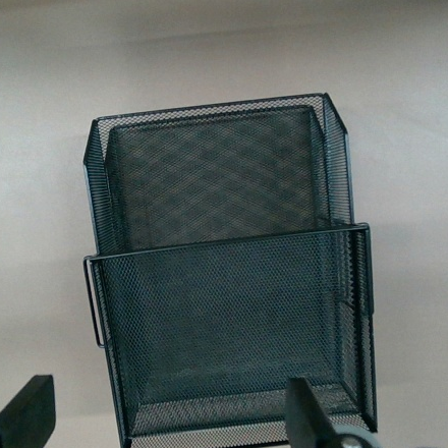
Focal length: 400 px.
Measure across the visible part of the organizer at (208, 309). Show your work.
True size ≈ 37.5 cm
Edges: (211, 106), (248, 446)
Size in the image = sqrt((248 - 211)^2 + (446 - 106)^2) = 342 px
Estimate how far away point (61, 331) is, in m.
0.516
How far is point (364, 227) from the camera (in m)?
0.346
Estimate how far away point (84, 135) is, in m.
0.481
